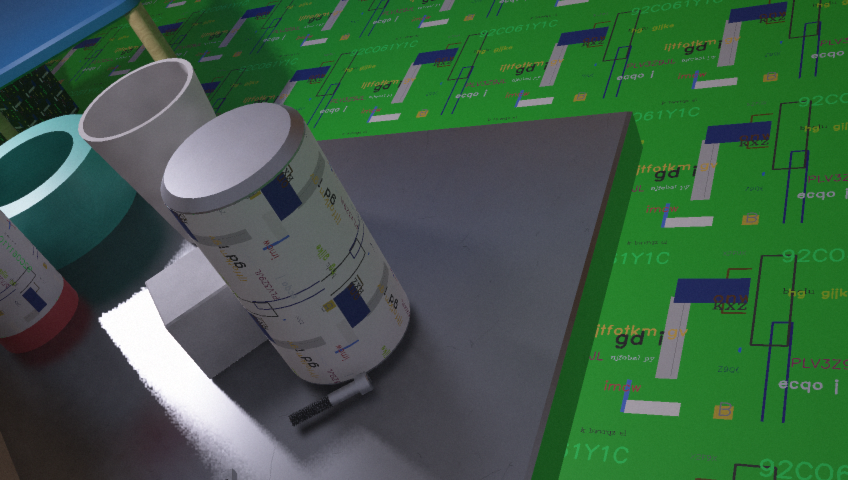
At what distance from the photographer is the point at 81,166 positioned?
0.589 metres

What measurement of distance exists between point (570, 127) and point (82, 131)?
269 millimetres

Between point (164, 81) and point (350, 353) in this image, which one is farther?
point (164, 81)

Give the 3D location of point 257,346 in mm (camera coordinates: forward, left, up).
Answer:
(475, 85, -54)

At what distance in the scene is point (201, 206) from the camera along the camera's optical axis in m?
0.360

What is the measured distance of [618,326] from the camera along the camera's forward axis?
4.231ft

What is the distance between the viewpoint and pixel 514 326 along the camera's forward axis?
419 millimetres

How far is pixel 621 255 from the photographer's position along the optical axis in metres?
1.381

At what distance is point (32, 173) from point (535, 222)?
0.387m

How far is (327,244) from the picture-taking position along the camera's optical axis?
386 millimetres

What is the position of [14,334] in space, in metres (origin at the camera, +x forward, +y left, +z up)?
(0.540, 0.238, -0.055)

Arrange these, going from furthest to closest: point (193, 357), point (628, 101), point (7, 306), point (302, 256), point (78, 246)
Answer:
1. point (628, 101)
2. point (78, 246)
3. point (7, 306)
4. point (193, 357)
5. point (302, 256)

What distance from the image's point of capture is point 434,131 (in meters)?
0.552

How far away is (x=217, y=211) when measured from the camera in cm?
35.9

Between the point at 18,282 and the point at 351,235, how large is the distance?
23.8 cm

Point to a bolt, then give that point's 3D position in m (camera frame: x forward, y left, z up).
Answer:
(333,398), at (0.421, 0.041, -0.072)

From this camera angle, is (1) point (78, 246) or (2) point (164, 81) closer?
(2) point (164, 81)

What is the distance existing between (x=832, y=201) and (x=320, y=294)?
1100 millimetres

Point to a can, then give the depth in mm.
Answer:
(288,241), 374 mm
